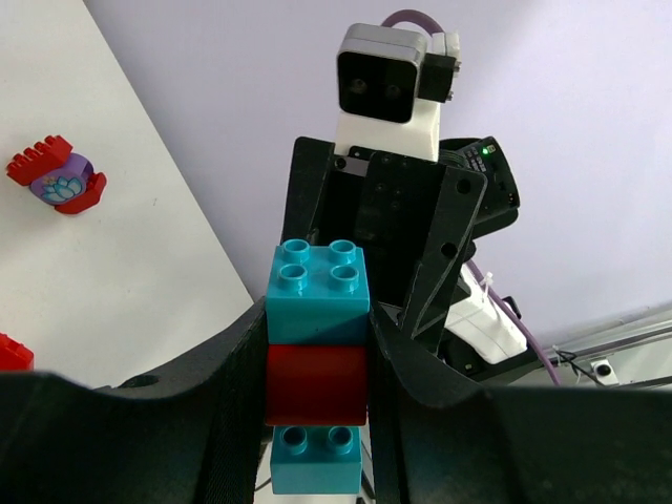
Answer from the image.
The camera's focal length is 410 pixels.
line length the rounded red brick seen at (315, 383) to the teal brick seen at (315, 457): 0.029m
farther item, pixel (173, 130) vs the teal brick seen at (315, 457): pixel (173, 130)
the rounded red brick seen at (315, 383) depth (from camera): 0.122m
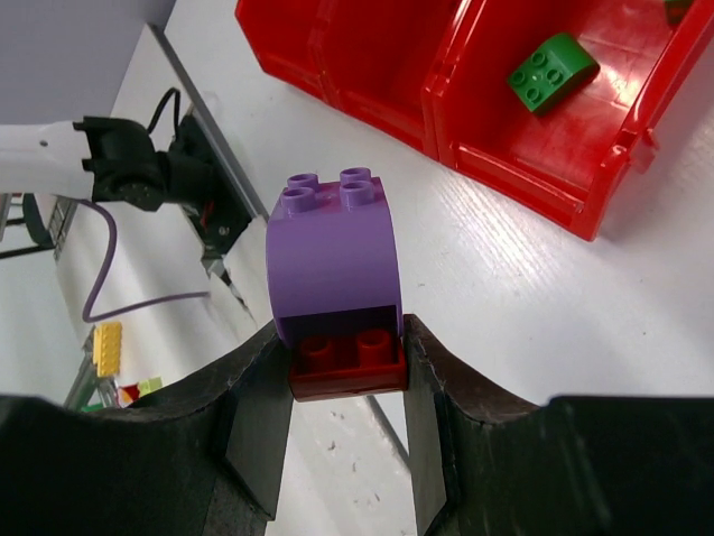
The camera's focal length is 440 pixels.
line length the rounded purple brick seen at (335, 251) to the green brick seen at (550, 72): 0.246m
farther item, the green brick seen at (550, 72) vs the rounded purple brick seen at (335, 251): the green brick
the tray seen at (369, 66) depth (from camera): 0.370m
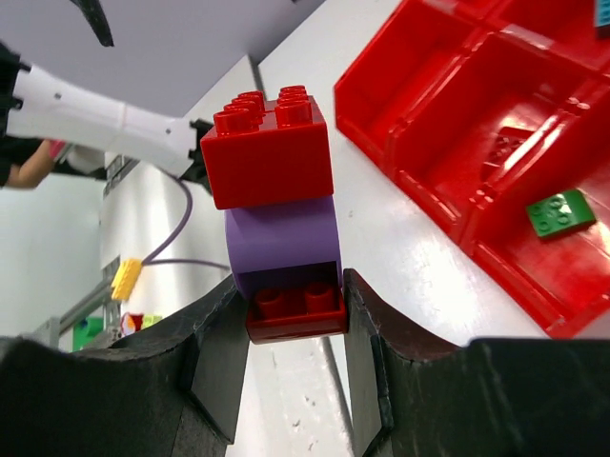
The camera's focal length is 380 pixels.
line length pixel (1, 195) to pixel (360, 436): 2.627m
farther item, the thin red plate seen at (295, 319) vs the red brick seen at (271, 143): the thin red plate
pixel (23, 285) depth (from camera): 1.987m
